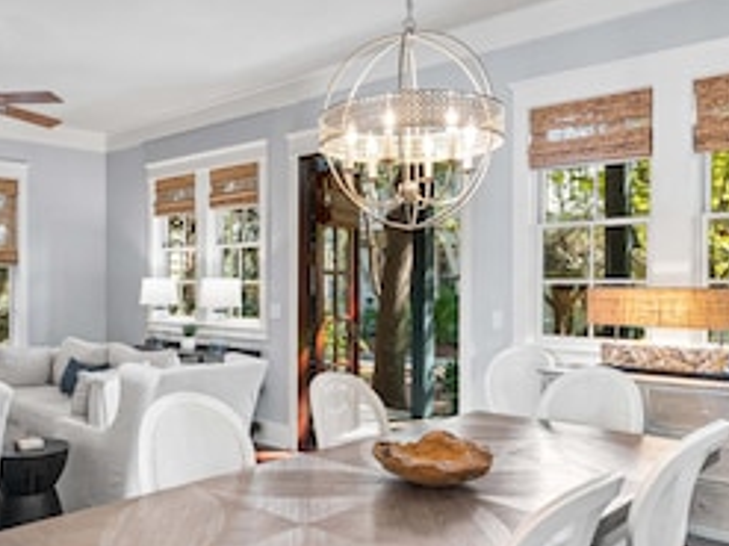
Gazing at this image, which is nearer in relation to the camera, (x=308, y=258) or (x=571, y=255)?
(x=571, y=255)

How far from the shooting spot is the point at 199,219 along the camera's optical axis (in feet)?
21.1

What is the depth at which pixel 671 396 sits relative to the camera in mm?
3491

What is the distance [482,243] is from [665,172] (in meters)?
1.07

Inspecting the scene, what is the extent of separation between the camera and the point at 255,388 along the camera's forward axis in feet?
12.0

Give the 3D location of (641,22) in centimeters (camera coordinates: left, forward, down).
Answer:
(-138, 401, -129)

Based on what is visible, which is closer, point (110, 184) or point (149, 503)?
point (149, 503)

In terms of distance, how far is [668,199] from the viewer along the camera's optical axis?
391 cm

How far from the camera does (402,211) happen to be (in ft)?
19.3

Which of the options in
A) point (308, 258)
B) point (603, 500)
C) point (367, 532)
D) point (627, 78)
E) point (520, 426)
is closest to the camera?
point (603, 500)

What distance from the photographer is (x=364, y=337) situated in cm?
594

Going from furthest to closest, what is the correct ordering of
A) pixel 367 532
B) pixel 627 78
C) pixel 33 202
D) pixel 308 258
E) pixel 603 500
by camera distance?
pixel 33 202 → pixel 308 258 → pixel 627 78 → pixel 367 532 → pixel 603 500

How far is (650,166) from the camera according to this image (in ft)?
13.1

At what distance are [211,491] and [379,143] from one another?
116 cm

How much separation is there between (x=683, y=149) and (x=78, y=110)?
494 centimetres

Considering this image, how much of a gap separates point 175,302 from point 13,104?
254cm

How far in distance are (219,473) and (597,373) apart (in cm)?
182

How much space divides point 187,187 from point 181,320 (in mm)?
1215

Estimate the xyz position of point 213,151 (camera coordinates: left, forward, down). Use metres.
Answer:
(1.35, 6.24, -1.04)

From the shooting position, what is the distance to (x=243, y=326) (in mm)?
6014

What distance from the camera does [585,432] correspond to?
296 cm

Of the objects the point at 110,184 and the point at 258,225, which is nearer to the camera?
the point at 258,225

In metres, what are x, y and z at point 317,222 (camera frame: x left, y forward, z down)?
(0.42, 5.78, -0.39)
